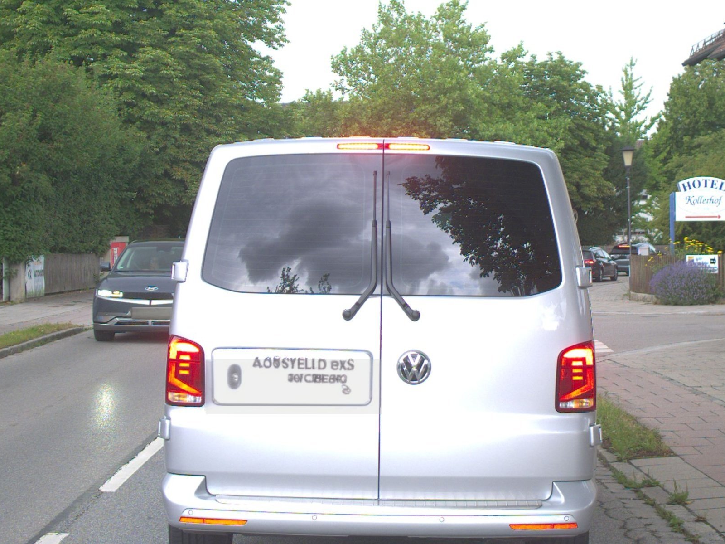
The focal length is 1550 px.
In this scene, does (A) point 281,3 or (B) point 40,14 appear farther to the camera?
(A) point 281,3

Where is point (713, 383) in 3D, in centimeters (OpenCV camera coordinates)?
(357, 113, 1577)

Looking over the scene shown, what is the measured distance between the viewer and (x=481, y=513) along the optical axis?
240 inches

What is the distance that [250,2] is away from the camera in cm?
5288

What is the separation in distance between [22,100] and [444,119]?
46.0 m

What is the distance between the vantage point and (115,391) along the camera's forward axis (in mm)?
15948

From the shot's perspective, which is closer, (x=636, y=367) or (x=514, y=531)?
(x=514, y=531)

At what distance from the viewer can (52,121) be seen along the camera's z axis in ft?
114

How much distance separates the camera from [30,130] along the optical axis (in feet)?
112

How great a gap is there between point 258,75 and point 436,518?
46.0 m

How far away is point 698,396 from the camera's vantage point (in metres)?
14.5

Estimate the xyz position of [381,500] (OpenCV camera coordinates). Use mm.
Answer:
(76, 893, 6122)

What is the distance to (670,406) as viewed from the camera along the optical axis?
45.2 feet

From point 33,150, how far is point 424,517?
30.1m

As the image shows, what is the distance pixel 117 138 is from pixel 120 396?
2645 cm

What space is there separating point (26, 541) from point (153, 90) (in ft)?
130

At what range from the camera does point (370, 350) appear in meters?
6.15

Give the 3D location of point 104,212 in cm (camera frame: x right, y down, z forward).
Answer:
(-719, -164, 4329)

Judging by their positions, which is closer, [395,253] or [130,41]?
[395,253]

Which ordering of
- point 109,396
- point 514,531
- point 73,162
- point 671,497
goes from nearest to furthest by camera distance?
point 514,531 < point 671,497 < point 109,396 < point 73,162

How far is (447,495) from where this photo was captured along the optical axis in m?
6.07

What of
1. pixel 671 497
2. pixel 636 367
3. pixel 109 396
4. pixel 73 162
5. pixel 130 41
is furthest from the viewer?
pixel 130 41

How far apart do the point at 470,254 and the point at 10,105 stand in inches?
1196
